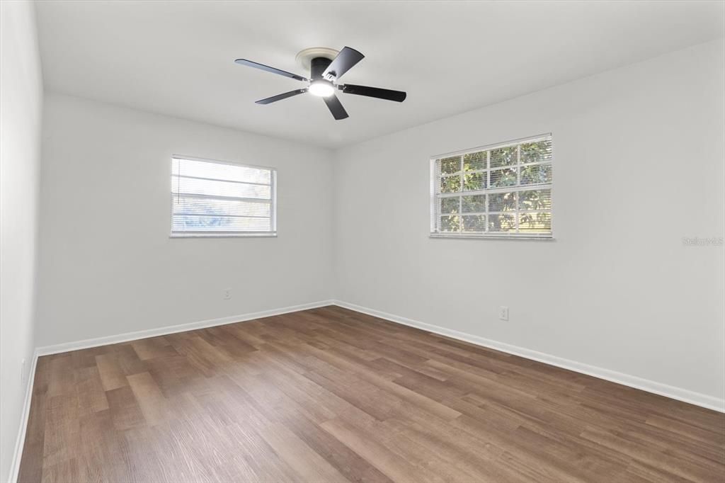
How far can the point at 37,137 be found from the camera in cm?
285

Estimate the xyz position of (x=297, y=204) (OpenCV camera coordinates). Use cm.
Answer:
(-99, -56, 526)

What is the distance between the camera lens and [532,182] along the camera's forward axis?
3318 millimetres

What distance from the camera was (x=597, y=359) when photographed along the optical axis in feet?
9.48

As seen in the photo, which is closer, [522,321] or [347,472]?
[347,472]

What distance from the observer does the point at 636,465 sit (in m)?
1.76

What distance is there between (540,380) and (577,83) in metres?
2.53

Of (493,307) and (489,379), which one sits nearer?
(489,379)

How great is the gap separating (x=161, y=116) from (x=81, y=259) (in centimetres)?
177

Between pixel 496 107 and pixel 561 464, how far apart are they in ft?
10.2

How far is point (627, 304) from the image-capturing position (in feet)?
8.98

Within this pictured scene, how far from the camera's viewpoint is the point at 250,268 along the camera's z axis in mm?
4758

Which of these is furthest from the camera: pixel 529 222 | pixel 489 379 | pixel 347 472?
pixel 529 222

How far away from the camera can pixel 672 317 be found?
2.54m

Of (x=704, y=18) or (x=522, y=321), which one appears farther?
(x=522, y=321)

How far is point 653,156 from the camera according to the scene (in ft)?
8.59

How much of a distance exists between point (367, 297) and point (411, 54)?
11.0ft

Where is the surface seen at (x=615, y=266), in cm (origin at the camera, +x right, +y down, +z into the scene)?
(204, 20, 280)

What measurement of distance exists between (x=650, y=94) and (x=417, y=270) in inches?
107

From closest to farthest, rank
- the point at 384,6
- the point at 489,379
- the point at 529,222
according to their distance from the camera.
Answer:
the point at 384,6
the point at 489,379
the point at 529,222

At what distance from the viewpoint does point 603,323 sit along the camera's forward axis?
286cm

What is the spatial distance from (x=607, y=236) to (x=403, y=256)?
2265 millimetres

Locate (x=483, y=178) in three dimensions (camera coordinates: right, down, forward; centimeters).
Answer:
(131, -68, 373)
